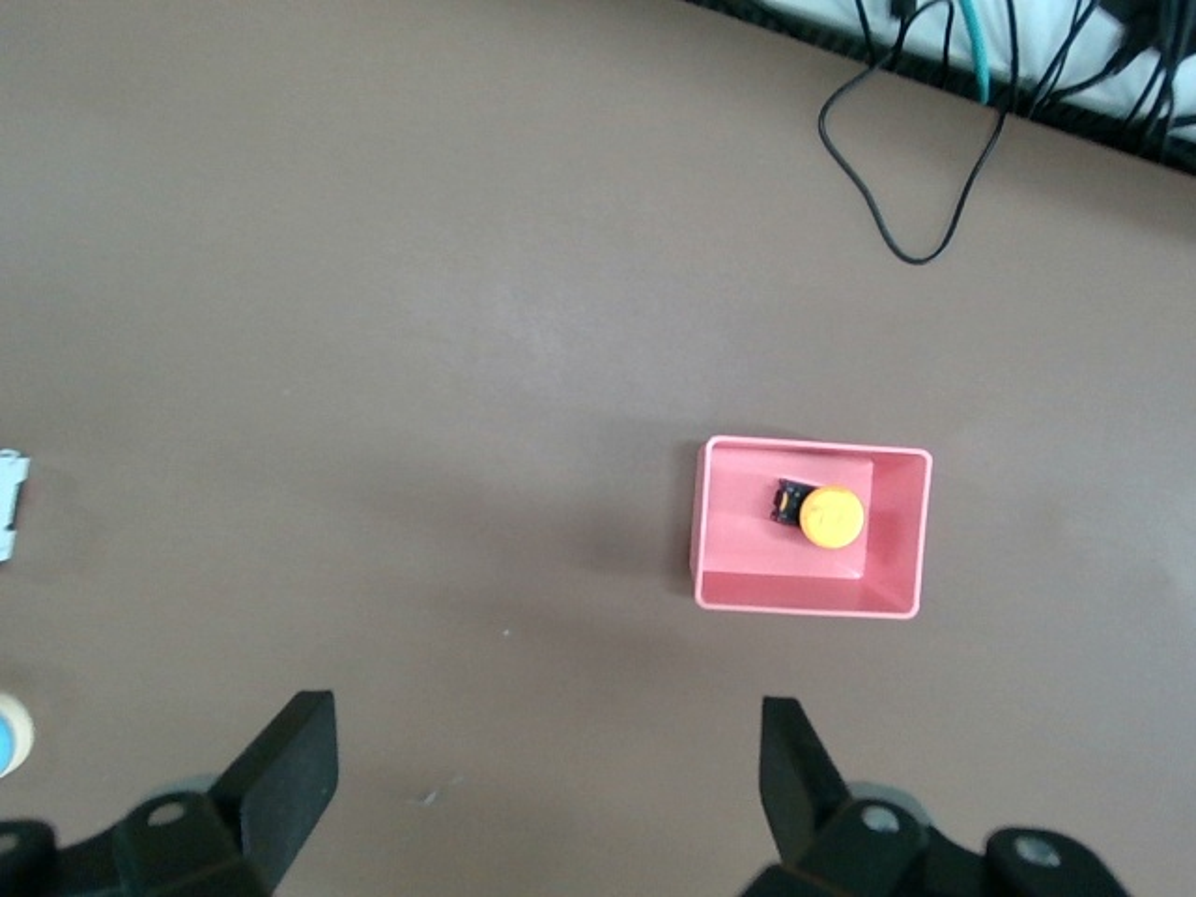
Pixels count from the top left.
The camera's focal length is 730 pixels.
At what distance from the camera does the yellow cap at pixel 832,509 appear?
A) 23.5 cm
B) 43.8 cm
B
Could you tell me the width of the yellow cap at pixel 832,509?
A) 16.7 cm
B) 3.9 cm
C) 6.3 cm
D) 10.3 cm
B
